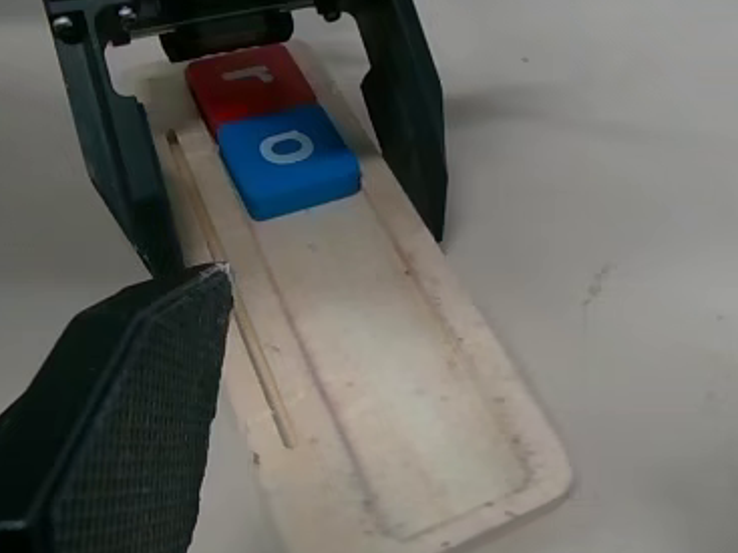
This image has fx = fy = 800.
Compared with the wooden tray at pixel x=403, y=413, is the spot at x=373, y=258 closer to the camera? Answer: no
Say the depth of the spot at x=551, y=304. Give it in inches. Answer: 7.9 inches
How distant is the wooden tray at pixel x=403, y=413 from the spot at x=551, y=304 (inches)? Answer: 2.0 inches
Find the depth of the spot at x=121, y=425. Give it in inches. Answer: 2.8 inches
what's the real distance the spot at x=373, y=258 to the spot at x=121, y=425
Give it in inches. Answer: 5.4 inches
